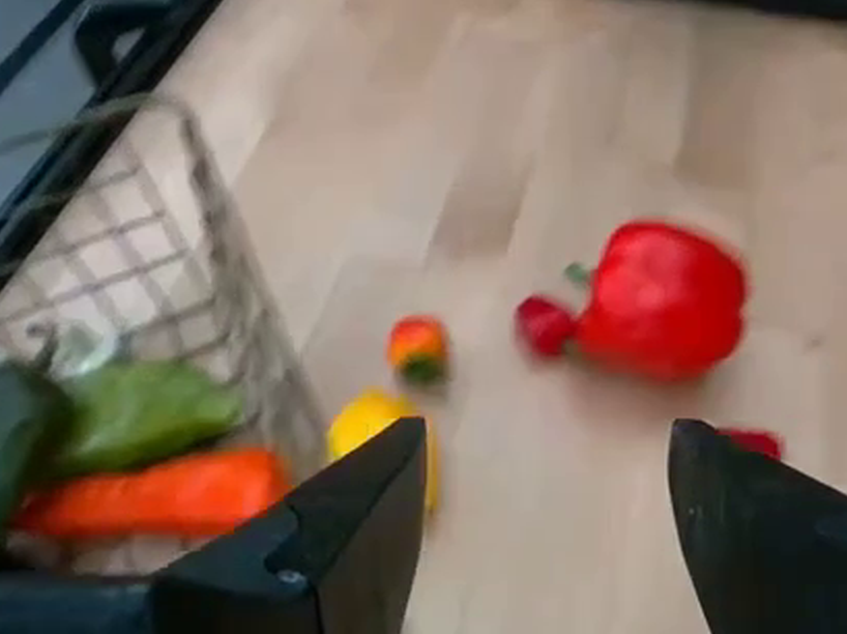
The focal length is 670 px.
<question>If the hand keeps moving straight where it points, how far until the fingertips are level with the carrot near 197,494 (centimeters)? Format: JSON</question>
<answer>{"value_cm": 15.1}</answer>
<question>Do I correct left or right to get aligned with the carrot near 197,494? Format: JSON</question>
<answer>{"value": "left"}</answer>
